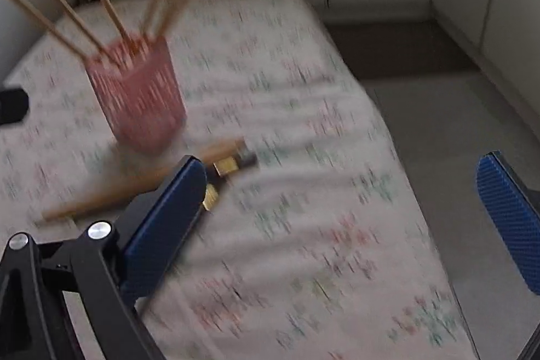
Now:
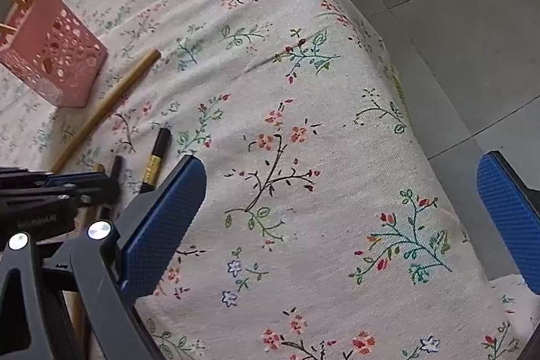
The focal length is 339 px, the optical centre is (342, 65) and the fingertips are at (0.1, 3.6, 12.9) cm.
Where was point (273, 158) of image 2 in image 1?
[341, 248]
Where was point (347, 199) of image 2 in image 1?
[392, 285]
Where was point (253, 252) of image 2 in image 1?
[312, 309]
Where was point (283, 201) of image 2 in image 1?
[344, 279]
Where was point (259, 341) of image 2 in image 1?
out of view
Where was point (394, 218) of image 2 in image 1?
[424, 302]
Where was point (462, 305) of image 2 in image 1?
out of view
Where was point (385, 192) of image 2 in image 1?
[419, 286]
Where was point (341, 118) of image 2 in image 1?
[396, 235]
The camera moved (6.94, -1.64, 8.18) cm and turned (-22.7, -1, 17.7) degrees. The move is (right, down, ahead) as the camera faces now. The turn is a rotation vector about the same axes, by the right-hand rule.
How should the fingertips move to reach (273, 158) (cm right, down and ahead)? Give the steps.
Match in image 1: (341, 248)
Lens distortion: too large to triangulate
Estimated depth ≈ 18.1 cm
Right of the camera ≈ -3.8 cm
Down from the camera ≈ 5.2 cm
From the fingertips = (right, down, depth) - fingertips = (-3.8, 5.2, 18.1) - (0.1, 3.6, 12.9) = (-3.9, 1.6, 5.2) cm
Would closing now pinch that exact spot? no
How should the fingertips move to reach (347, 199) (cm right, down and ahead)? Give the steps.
Match in image 1: (392, 285)
Lens distortion: too large to triangulate
Estimated depth ≈ 15.8 cm
Right of the camera ≈ 0.3 cm
Down from the camera ≈ 6.6 cm
From the fingertips = (right, down, depth) - fingertips = (0.3, 6.6, 15.8) - (0.1, 3.6, 12.9) = (0.2, 3.0, 2.9) cm
Would closing now pinch that exact spot? no
